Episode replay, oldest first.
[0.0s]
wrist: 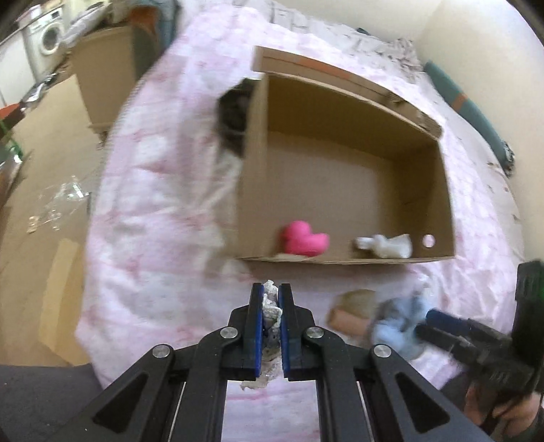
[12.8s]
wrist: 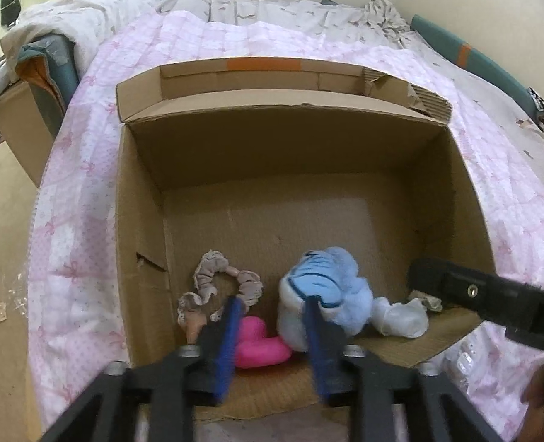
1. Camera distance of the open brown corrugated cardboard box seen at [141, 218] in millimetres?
~160 mm
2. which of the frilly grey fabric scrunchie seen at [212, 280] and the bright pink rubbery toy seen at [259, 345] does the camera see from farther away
the frilly grey fabric scrunchie
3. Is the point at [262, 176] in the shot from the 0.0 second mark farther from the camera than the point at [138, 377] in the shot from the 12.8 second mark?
yes
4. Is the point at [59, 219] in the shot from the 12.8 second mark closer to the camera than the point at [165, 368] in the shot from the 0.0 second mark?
no
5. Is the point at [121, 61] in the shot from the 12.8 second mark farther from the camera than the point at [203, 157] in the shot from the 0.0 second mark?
yes
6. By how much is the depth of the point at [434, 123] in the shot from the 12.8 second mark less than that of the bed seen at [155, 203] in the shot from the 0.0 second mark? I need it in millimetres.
42 mm
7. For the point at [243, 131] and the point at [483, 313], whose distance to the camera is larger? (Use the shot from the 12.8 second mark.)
the point at [243, 131]
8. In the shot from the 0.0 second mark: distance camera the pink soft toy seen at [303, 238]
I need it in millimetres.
~238 mm
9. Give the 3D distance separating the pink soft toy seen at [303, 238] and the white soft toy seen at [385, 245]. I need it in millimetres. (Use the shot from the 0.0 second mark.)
~121 mm
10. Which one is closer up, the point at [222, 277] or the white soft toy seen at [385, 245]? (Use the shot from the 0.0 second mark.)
the point at [222, 277]
